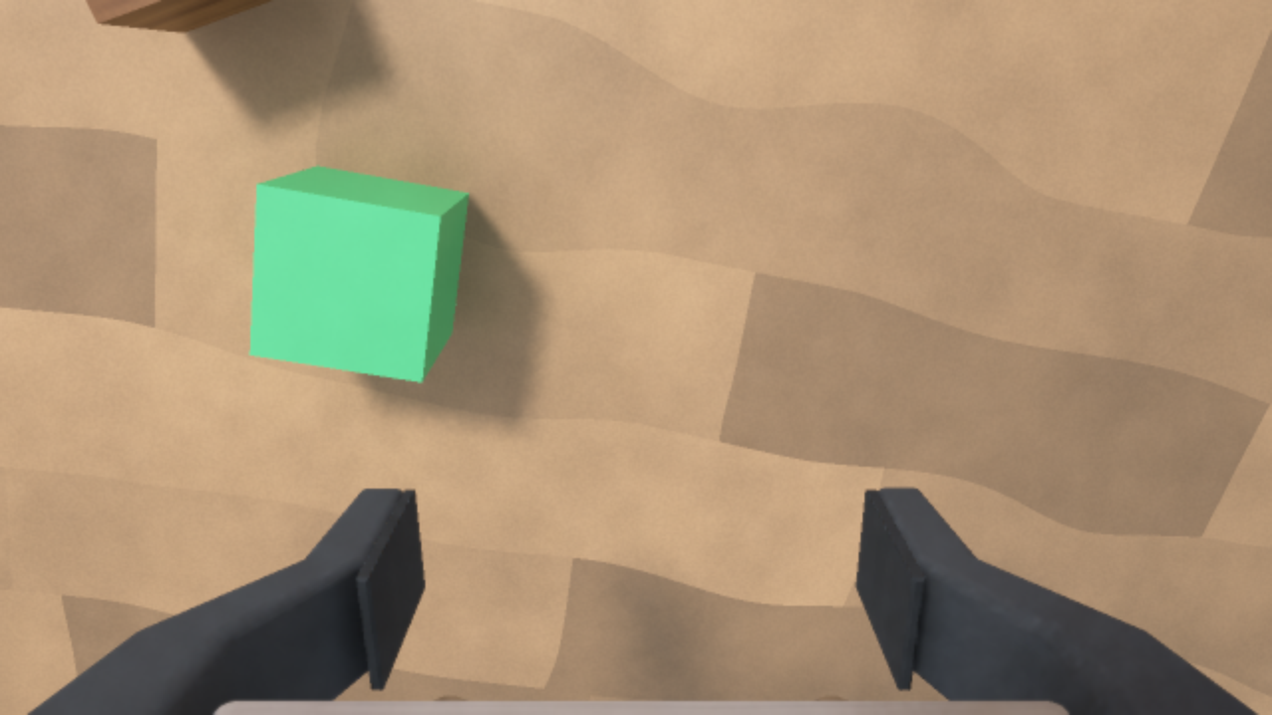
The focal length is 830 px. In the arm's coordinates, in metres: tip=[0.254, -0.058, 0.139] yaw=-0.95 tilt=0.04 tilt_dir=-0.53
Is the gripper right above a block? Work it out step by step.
Block: at (356, 271)
Where the gripper would land: (628, 372)
Offset right in the image ~ -0.054 m
Offset up in the image ~ 0.035 m
Image right, in the arm's axes = (cos(yaw), sin(yaw)) = (cos(-0.95), sin(-0.95)) = (0.582, -0.813)
Image up, in the arm's axes = (-sin(yaw), cos(yaw)) = (0.813, 0.582)
Move = offset right * image right + offset up * image up = -0.054 * (0.582, -0.813) + 0.035 * (0.813, 0.582) = (-0.003, 0.064) m
Target = tip + move = (0.254, -0.058) + (-0.003, 0.064) = (0.251, 0.006) m
Distance to move = sqrt((-0.003)**2 + 0.064**2) = 0.064 m
Lined up (within 0.02 m)? 0.064 >= 0.02, so no
